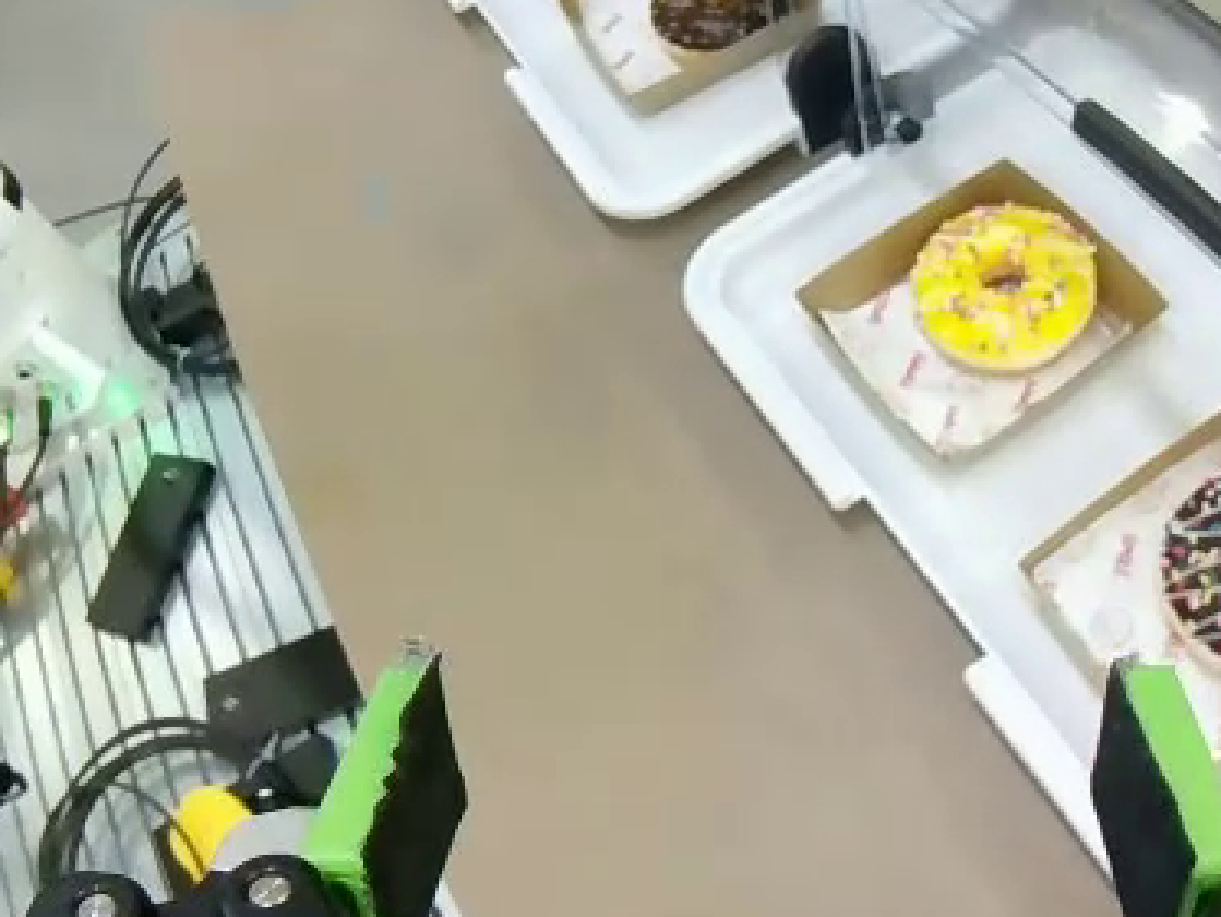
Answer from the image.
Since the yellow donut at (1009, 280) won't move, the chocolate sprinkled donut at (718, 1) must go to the right in the image to meet it.
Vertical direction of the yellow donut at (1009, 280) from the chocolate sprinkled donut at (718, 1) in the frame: down
